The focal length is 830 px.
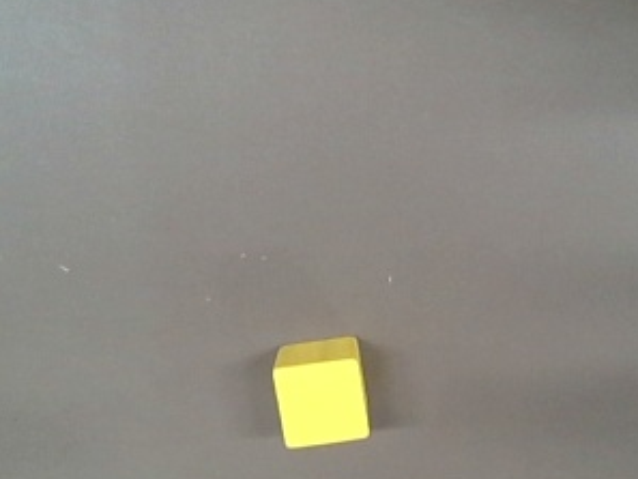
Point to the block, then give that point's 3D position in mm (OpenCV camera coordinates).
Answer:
[321,392], at (1, 87, 472)

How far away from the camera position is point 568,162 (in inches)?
19.39

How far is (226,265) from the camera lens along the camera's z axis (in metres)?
0.511

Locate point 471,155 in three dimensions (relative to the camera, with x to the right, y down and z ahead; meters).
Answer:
(0.091, -0.050, 0.494)

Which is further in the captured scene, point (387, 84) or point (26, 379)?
point (26, 379)

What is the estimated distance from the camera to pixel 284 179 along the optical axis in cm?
50.1

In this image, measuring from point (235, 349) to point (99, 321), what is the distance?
0.086 metres

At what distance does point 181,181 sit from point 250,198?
42 mm

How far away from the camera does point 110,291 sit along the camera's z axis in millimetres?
516

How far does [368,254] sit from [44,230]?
198 millimetres

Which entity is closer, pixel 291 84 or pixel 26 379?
pixel 291 84

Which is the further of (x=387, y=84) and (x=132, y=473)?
(x=132, y=473)

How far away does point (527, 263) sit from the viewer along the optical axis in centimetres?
50.3

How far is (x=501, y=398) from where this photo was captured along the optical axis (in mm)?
518

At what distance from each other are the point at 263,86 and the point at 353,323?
0.153 m

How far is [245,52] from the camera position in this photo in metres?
0.490

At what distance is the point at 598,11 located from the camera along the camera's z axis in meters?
0.478

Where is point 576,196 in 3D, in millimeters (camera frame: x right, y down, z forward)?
(155, -26, 496)
